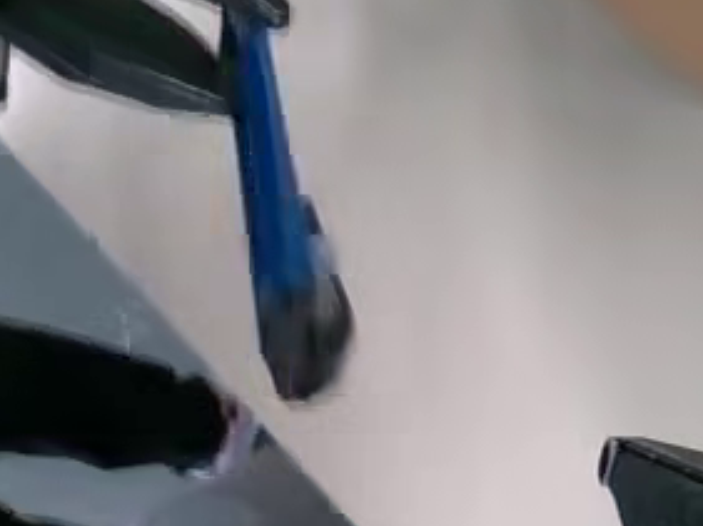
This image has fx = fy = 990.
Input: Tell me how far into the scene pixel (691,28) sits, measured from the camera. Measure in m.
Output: 0.180 meters.
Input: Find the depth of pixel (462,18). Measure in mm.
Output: 228 millimeters.
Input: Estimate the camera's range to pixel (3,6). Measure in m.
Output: 0.199 meters.
